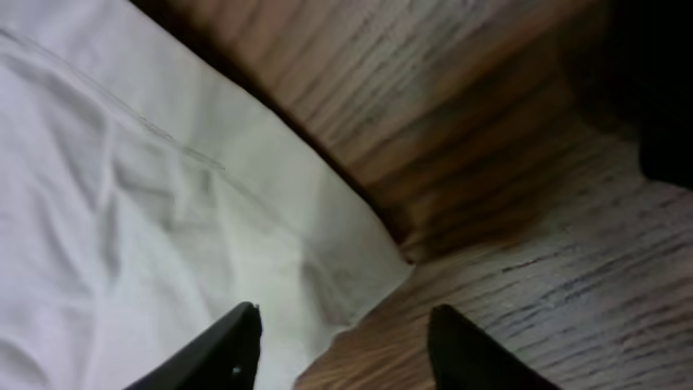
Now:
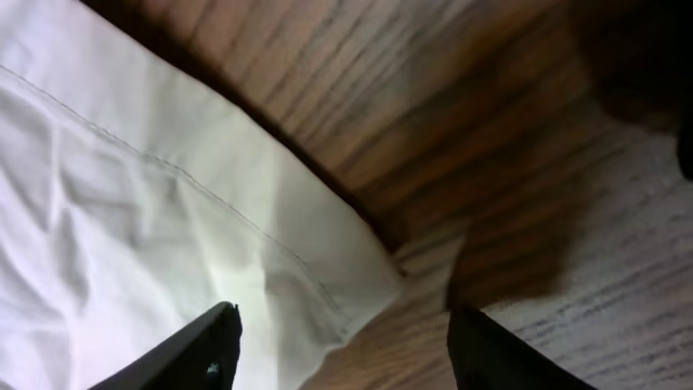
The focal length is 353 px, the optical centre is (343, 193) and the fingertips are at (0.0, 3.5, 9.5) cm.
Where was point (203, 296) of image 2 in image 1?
[222, 278]
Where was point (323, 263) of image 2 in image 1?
[337, 252]
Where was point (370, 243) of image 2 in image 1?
[381, 235]
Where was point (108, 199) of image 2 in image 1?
[150, 186]
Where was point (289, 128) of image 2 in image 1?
[312, 128]
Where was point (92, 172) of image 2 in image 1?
[139, 161]
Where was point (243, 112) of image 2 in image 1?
[275, 115]
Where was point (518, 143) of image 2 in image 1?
[511, 147]
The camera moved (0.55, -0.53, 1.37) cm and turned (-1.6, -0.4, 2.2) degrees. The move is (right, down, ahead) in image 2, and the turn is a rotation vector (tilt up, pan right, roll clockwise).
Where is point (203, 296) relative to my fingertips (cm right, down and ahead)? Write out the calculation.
Same point in image 1: (222, 278)
Lens distortion: small
Without the rotation = (222, 278) rotated by (1.6, 0.4, -2.2) degrees = (229, 272)
Parallax in x = 229 - 203 = 26 px
Pixels from centre = 229 - 343 = -114 px
Depth = (focal length * move right - pixels from centre * move ahead) / parallax = (353 * 0.55 - (-114) * 1.37) / 26 = (194.15 - (-156.18)) / 26 = 350.33 / 26 = 13.5 cm
Right of the camera = (x - centre x) * depth / focal length = (203 - 343) * 13.5 / 353 = -5.4 cm
Down from the camera = (y - centre y) * depth / focal length = (296 - 193) * 13.5 / 353 = 3.9 cm
From the fingertips = (right, down, depth) - fingertips = (-5.4, 3.9, 13.5) - (0.0, 3.5, 9.5) = (-5.4, 0.4, 4.0) cm
Between the fingers? no
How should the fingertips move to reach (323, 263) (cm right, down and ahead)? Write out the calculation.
Same point in image 1: (337, 252)
Lens distortion: small
Without the rotation = (337, 252) rotated by (1.6, 0.4, -2.2) degrees = (342, 242)
Parallax in y = 242 - 263 = -21 px
Pixels from centre = 242 - 193 = 49 px
Depth = (focal length * move down - pixels from centre * move ahead) / parallax = (353 * (-0.53) - 49 * 1.37) / (-21) = (-187.09 - 67.13) / (-21) = -254.22 / (-21) = 12.1 cm
Right of the camera = (x - centre x) * depth / focal length = (323 - 343) * 12.1 / 353 = -0.7 cm
Down from the camera = (y - centre y) * depth / focal length = (263 - 193) * 12.1 / 353 = 2.4 cm
From the fingertips = (right, down, depth) - fingertips = (-0.7, 2.4, 12.1) - (0.0, 3.5, 9.5) = (-0.7, -1.1, 2.6) cm
Between the fingers? no
